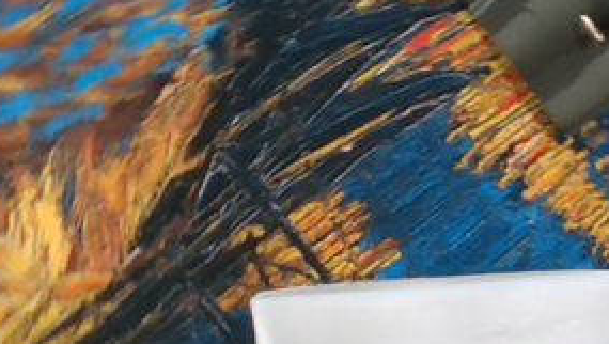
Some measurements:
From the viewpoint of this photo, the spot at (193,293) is 47 centimeters away.
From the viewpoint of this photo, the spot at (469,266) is 45 centimeters away.
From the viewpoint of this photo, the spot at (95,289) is 47 centimeters away.
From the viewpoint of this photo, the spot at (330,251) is 46 centimeters away.
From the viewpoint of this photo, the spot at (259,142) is 46 centimeters away.
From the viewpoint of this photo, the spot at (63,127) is 47 centimeters away.
